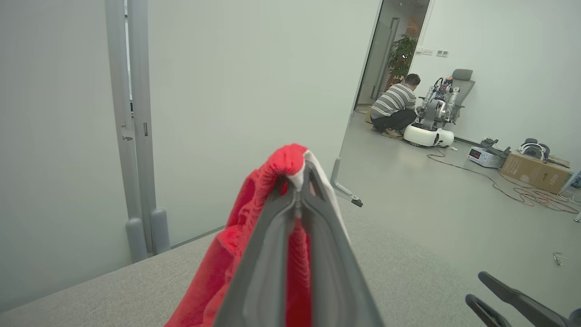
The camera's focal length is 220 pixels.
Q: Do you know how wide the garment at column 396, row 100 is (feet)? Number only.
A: 1.0
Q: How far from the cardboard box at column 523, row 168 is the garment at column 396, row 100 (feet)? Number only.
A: 4.5
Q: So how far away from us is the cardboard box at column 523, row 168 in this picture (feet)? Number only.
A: 6.5
